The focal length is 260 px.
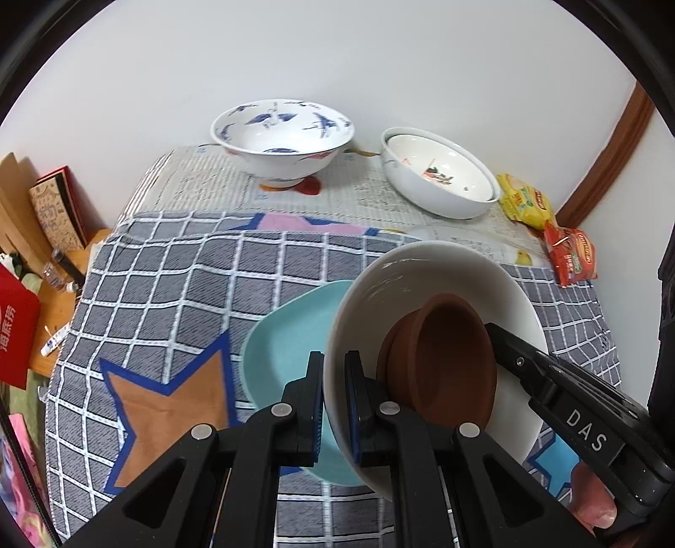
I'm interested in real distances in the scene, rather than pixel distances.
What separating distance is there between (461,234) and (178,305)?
1.150ft

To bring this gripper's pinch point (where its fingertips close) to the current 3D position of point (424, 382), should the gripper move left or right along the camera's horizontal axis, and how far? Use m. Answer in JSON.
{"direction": "right", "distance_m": 0.046}

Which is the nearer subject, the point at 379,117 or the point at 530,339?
the point at 530,339

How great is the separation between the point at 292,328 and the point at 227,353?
0.194ft

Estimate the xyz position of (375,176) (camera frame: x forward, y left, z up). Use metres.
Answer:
(0.372, -0.066, 0.182)

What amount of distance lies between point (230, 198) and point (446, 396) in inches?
12.32

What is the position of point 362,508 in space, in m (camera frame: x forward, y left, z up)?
(0.150, -0.022, -0.167)

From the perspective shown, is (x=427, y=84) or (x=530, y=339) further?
(x=427, y=84)

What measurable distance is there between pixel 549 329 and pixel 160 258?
0.509 m

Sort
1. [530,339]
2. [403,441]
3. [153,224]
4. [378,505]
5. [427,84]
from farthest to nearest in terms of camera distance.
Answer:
1. [427,84]
2. [153,224]
3. [378,505]
4. [530,339]
5. [403,441]

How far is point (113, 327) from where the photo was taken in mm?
178

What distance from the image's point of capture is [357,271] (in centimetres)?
26.3

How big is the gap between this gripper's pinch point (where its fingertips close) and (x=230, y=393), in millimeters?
103

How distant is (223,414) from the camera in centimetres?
16.9

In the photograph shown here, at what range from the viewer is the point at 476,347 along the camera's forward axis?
0.121m

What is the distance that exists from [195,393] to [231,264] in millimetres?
123

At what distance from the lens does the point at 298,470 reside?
0.164 meters

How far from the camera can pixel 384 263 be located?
11.1cm

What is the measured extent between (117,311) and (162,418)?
4.70 inches

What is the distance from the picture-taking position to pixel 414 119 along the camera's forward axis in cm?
35.8

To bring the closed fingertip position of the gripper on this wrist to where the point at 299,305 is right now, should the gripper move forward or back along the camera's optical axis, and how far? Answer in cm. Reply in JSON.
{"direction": "forward", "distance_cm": 7.2}

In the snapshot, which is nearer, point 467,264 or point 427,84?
point 467,264

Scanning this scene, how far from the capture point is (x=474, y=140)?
1.253ft

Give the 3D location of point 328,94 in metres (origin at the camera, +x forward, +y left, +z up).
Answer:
(0.318, 0.008, 0.310)

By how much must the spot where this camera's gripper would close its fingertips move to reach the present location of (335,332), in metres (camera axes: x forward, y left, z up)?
(-0.038, -0.001, 0.021)

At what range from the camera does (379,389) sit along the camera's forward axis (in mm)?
89

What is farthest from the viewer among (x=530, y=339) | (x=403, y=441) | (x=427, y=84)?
(x=427, y=84)
